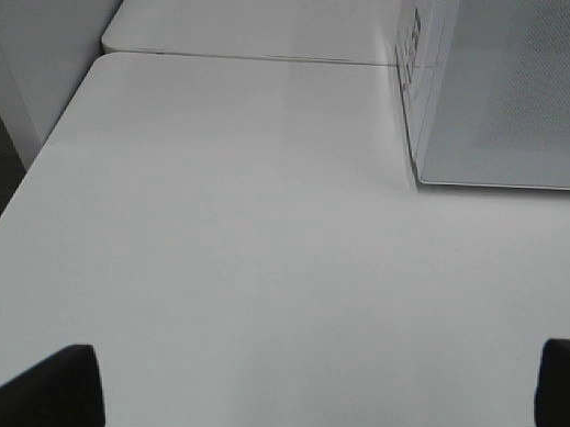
Q: How would the gripper need to translate, in its own coordinates, for its tips to touch the microwave at pixel (532, 93)?
A: Right: 18.3 centimetres, then up: 2.4 centimetres, then forward: 36.9 centimetres
